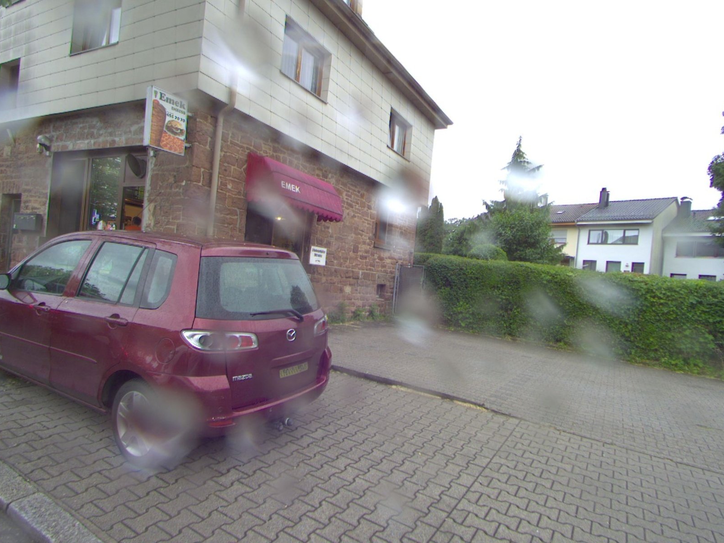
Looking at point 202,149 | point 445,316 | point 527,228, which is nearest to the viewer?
point 202,149

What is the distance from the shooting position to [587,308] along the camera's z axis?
11227mm

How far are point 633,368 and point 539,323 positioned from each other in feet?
8.06

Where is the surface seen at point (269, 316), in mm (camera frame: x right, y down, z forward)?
(-652, 310, 3190)

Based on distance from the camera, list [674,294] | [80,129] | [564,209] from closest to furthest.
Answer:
[80,129] → [674,294] → [564,209]

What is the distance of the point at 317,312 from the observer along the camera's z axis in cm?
378

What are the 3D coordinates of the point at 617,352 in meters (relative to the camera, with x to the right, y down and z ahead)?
(6.27, 1.91, 10.74)

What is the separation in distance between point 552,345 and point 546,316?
0.74 m

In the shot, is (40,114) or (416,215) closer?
(40,114)

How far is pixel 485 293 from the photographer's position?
12504 millimetres

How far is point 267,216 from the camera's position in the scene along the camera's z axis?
31.3ft

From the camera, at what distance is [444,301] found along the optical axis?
1306 centimetres

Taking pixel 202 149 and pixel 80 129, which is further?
pixel 80 129

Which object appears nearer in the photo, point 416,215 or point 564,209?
point 416,215

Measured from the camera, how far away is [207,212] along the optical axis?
25.9 ft

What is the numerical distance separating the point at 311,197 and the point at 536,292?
259 inches

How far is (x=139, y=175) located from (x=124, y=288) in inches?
231

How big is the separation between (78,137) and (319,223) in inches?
205

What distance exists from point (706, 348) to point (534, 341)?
12.3 feet

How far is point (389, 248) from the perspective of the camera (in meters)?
13.8

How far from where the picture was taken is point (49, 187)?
9835 millimetres

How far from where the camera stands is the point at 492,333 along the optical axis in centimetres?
1233

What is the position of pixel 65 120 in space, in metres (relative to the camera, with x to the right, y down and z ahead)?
(-6.25, -3.06, 9.68)
